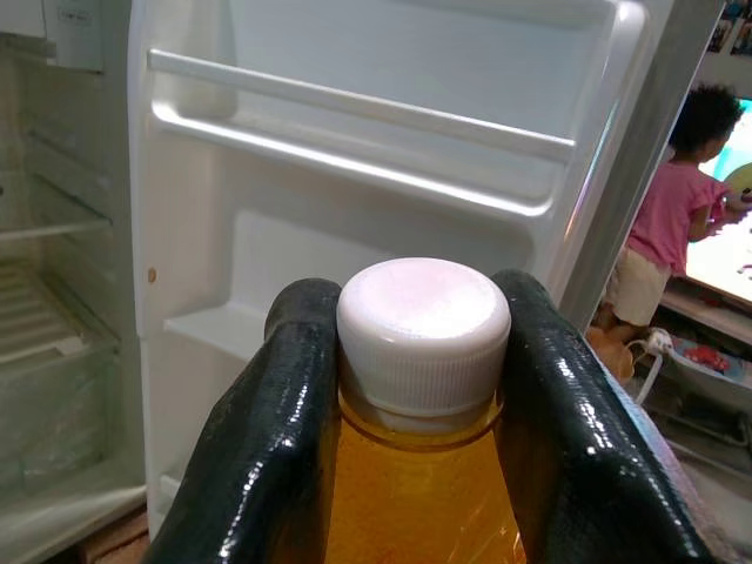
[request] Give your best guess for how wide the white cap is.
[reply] About 2.6 centimetres
